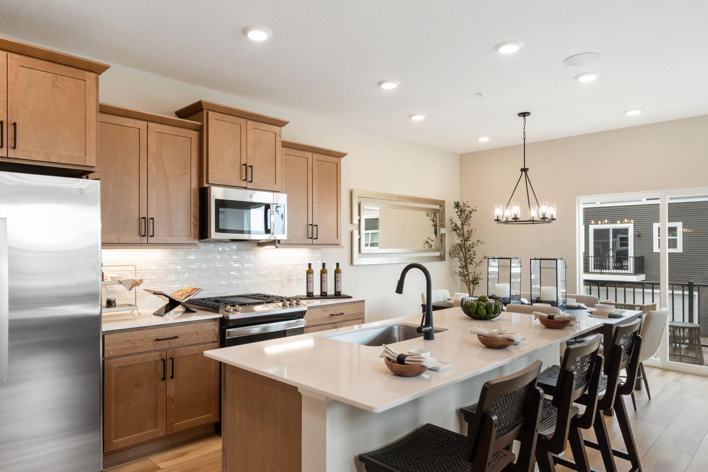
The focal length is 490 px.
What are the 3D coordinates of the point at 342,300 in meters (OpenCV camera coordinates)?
(-0.13, 0.63, 4.82)

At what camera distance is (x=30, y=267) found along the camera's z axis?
249 cm

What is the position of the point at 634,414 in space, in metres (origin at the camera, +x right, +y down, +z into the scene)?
(2.32, 1.49, 4.22)

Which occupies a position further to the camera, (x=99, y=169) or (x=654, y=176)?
(x=654, y=176)

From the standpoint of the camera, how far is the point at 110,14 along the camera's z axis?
282cm

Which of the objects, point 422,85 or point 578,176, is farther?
point 578,176

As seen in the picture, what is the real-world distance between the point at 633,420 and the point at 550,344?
2108mm

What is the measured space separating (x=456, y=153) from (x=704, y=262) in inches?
128

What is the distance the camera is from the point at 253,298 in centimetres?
414

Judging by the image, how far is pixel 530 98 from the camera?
15.2 ft

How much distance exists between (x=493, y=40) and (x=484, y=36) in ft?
0.29

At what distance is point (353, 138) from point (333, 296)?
6.13ft

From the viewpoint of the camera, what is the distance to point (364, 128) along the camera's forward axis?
5746 millimetres

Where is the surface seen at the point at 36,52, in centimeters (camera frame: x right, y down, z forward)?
(-179, -103, 266)

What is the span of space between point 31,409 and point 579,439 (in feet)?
9.25

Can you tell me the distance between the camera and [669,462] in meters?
3.29

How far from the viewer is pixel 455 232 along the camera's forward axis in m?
7.13

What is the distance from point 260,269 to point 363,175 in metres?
1.84

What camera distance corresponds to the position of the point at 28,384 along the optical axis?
8.15ft

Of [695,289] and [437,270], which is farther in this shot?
[437,270]

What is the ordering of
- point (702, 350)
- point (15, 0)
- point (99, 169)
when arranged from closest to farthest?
point (15, 0) → point (99, 169) → point (702, 350)

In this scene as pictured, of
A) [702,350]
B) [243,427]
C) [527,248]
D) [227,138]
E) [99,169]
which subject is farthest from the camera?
[527,248]

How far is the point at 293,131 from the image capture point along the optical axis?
16.4ft
